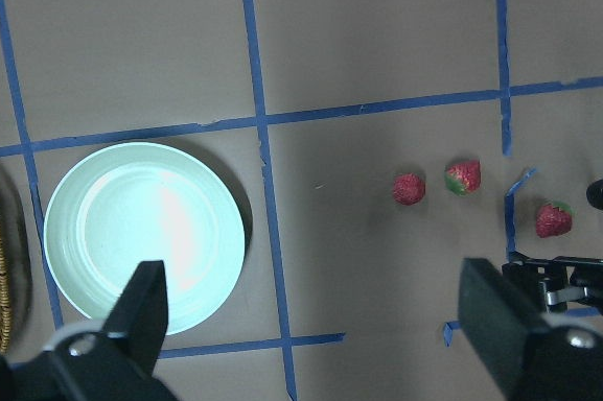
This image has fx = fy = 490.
[request] To place a caption next to the bumpy strawberry at pixel <462, 175> inside the gap between the bumpy strawberry at pixel <462, 175> and the gripper, should it sit to the left or right of the bumpy strawberry at pixel <462, 175>?
[reply] left
[request] If the camera had to dodge the bumpy strawberry at pixel <462, 175>, which way should it dodge, left or right?
[reply] left
